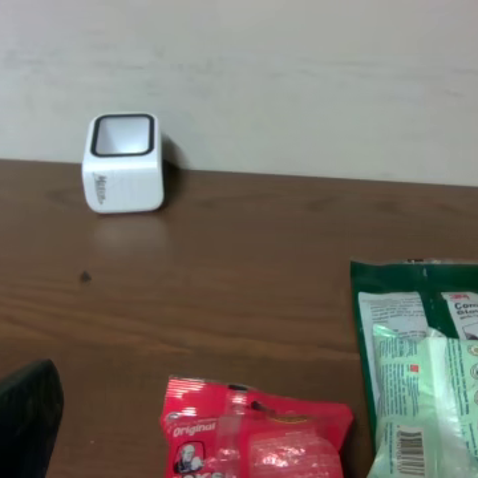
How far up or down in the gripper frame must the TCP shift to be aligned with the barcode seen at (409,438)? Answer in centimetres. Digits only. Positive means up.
-12.7
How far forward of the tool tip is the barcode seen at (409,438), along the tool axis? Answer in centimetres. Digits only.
9.7
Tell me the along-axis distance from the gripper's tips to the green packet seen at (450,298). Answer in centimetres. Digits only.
23.1
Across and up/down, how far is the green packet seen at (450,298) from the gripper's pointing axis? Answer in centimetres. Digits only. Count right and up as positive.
[+14.7, -12.2]
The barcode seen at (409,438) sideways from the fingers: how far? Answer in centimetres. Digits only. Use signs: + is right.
+7.6
